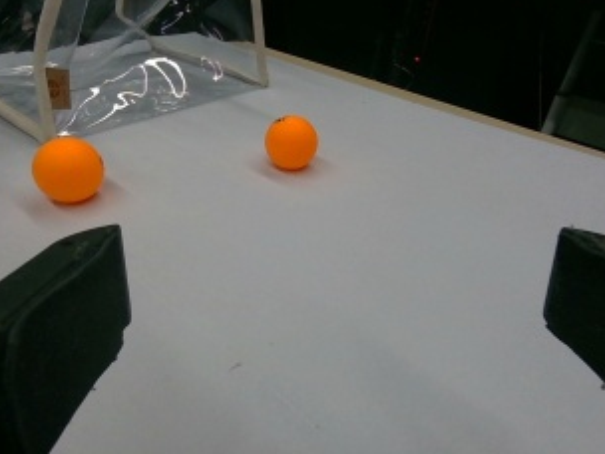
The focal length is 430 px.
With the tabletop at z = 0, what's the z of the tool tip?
91 mm
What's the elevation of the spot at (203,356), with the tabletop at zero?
0 mm
